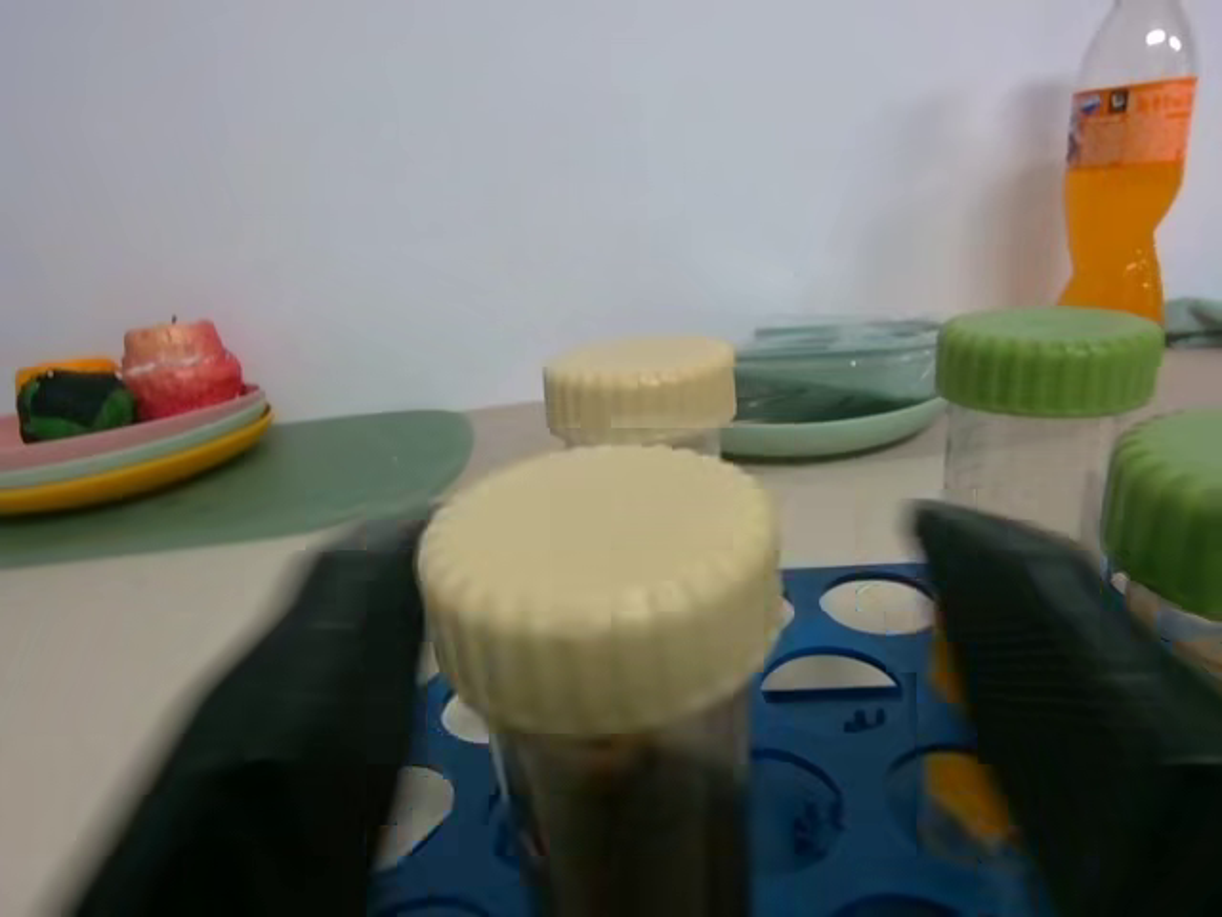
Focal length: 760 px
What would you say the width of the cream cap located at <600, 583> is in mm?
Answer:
34mm
